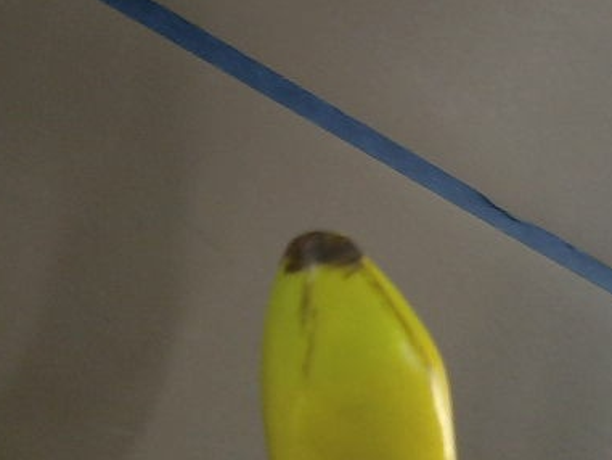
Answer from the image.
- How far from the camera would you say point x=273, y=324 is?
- 167 mm.
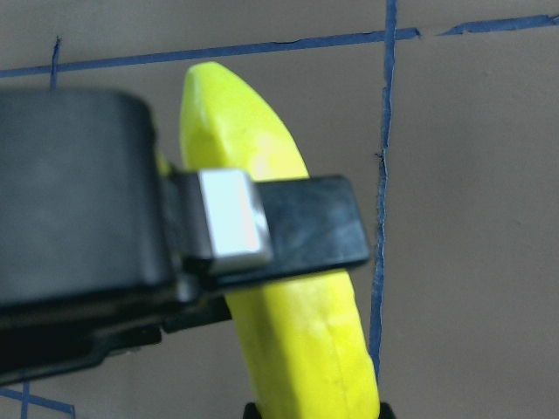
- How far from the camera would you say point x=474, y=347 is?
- 328 mm.
